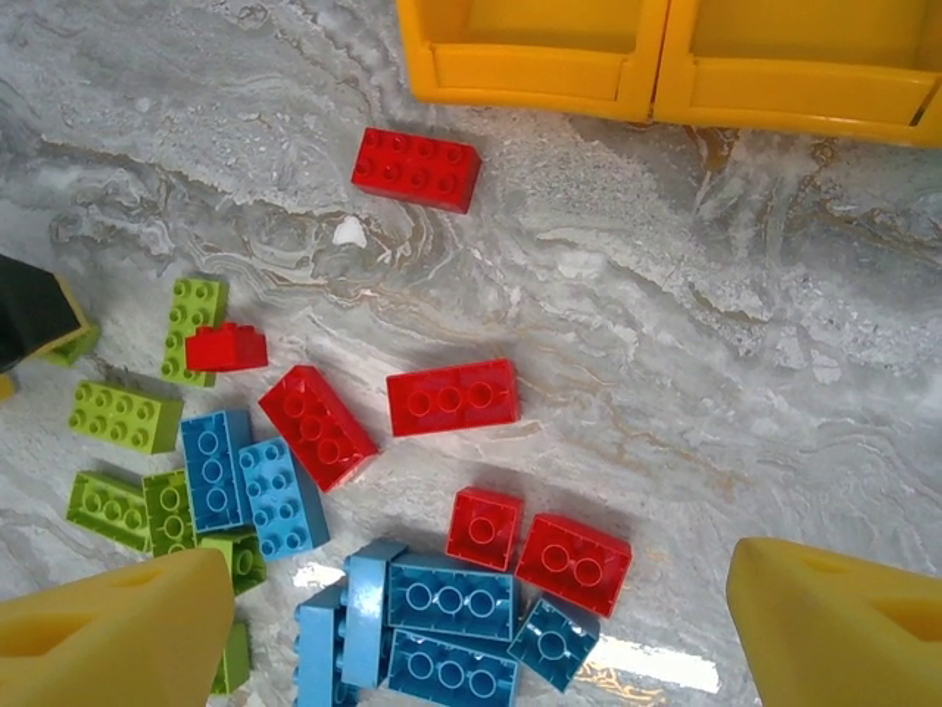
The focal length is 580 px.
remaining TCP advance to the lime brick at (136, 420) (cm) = 22.5
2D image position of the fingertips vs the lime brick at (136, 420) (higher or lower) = lower
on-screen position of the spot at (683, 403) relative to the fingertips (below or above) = above
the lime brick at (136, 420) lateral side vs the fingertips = left
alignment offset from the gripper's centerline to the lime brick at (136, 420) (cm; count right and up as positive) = [-20.3, -11.1]
